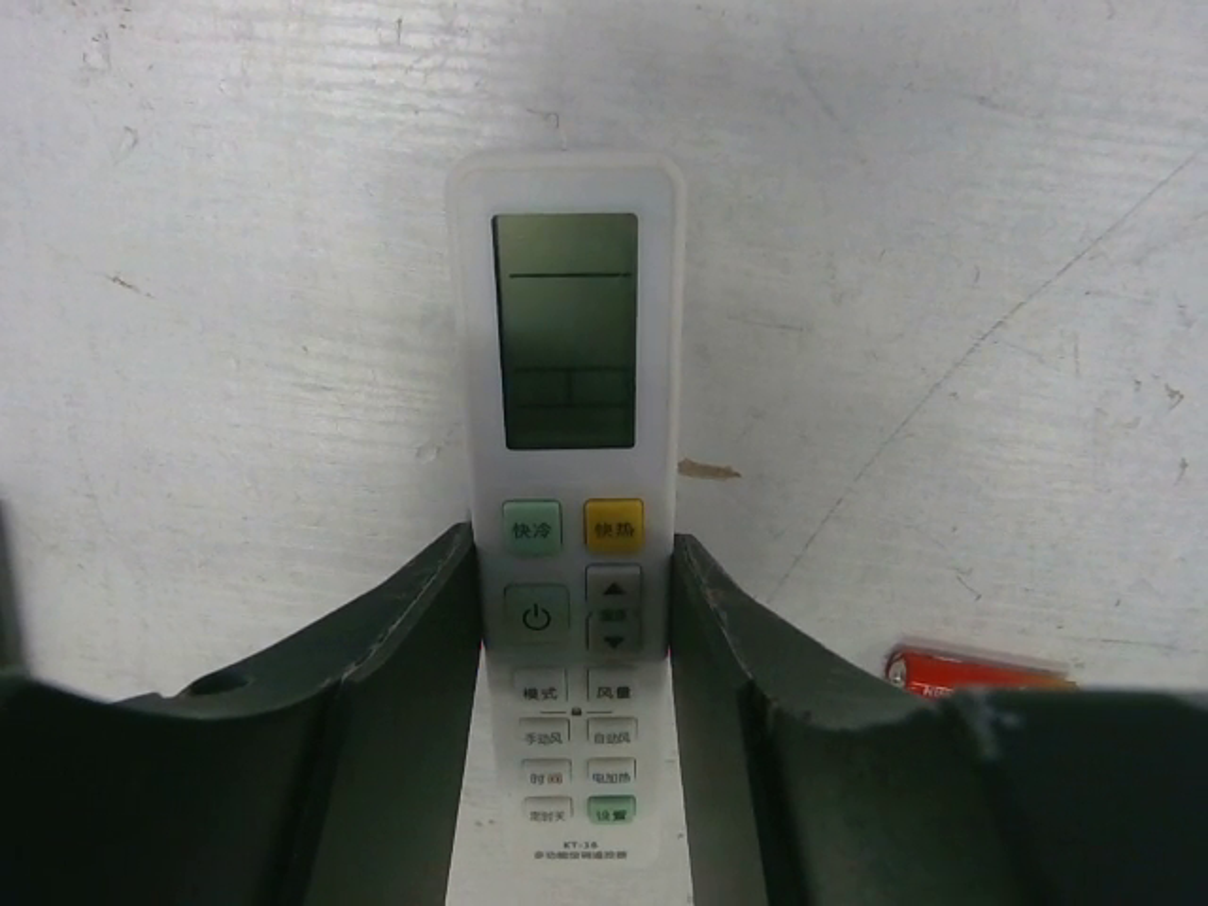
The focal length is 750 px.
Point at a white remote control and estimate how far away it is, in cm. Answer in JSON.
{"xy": [569, 240], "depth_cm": 10.5}
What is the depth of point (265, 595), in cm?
15.6
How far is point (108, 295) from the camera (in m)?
0.13
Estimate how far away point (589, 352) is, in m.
0.11
